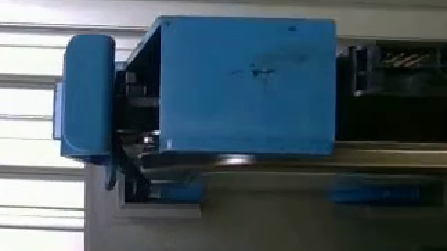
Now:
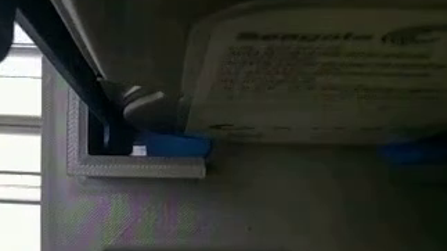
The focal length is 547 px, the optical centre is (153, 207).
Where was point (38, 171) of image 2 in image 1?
[81, 207]
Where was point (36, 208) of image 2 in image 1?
[81, 234]
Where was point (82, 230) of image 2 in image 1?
[113, 250]
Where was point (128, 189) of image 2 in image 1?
[146, 221]
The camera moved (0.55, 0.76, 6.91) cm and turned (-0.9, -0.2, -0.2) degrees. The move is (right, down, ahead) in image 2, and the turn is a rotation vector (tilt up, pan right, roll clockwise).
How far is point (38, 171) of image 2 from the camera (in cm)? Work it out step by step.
Match in image 1: (81, 207)
Lens distortion: small
Corrected for the turn = (81, 207) rotated by (0.9, 0.2, 0.2) degrees = (83, 198)
Parallax in x = 83 - 38 = 45 px
Pixels from centre = 83 - 153 = -70 px
Depth = (focal length × move right - pixels from centre × move ahead) / parallax = (547 × 0.55 - (-70) × 6.91) / 45 = (300.85 - (-483.7)) / 45 = 784.55 / 45 = 17.4 cm
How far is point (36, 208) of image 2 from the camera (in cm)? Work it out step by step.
Match in image 1: (81, 234)
Lens distortion: small
Corrected for the turn = (81, 234) rotated by (0.9, 0.2, 0.2) degrees = (83, 225)
Parallax in x = 83 - 36 = 47 px
Pixels from centre = 83 - 153 = -70 px
Depth = (focal length × move right - pixels from centre × move ahead) / parallax = (547 × 0.55 - (-70) × 6.91) / 47 = (300.85 - (-483.7)) / 47 = 784.55 / 47 = 16.7 cm
